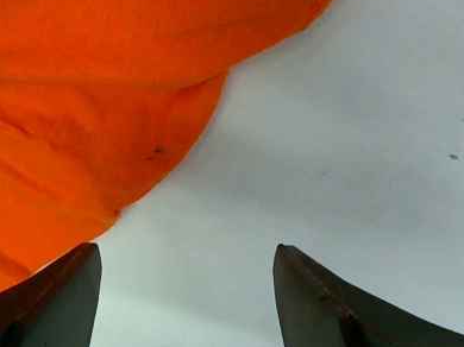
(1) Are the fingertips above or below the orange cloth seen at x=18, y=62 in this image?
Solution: Below.
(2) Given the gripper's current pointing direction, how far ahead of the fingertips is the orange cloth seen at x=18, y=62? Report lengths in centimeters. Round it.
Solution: 6 cm.
